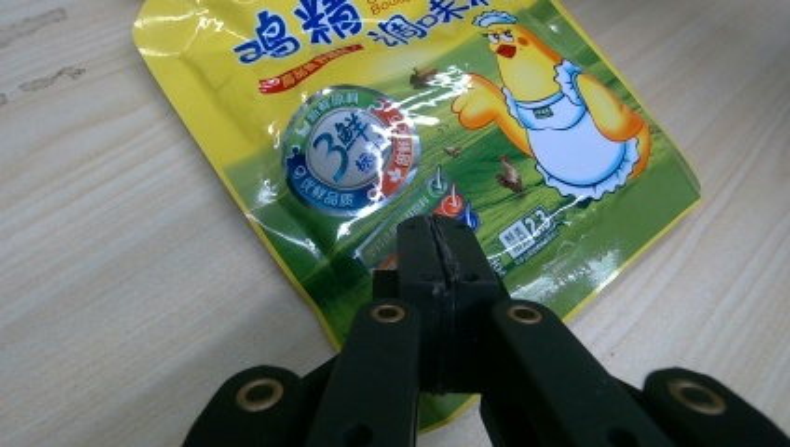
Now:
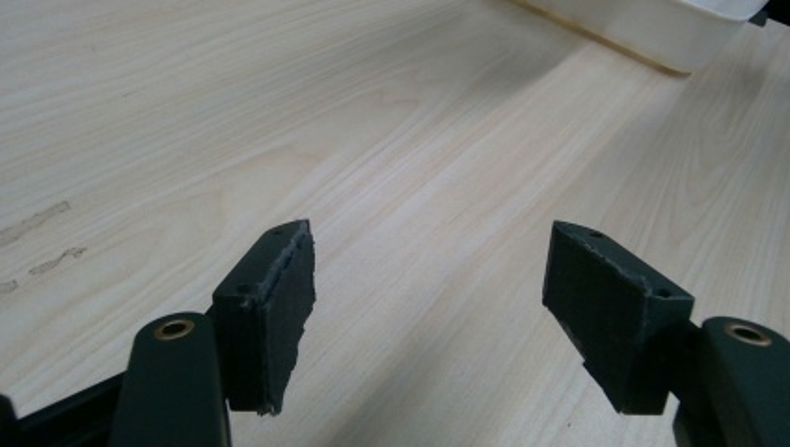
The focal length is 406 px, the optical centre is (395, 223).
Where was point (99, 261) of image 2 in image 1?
[100, 88]
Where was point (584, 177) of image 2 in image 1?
[690, 78]
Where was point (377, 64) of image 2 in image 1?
out of view
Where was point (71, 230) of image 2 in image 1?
[68, 45]
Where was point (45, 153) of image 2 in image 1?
out of view
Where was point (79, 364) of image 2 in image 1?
[75, 199]
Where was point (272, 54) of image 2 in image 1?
out of view
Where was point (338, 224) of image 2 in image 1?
hidden
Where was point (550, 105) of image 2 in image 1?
out of view
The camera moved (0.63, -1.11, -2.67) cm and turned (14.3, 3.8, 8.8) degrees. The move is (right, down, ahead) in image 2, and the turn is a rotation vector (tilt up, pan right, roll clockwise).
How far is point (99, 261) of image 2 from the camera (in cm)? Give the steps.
Same point in image 1: (100, 88)
Lens distortion: small
Corrected for the turn = (100, 88) rotated by (-14.3, -3.8, -8.8) degrees = (59, 238)
Shift in x = 59 − 99 = -40 px
Pixels from centre = 59 − 395 = -336 px
Depth = (focal length × move right − pixels from centre × move ahead) ÷ shift = (406 × 0.63 − (-336) × (-2.67)) ÷ (-40) = (255.78 − 897.12) ÷ (-40) = -641.34 ÷ (-40) = 16.0 cm
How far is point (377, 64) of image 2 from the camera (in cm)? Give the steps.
Same point in image 1: out of view, so can't triangulate
Depth ≈ 27.6 cm
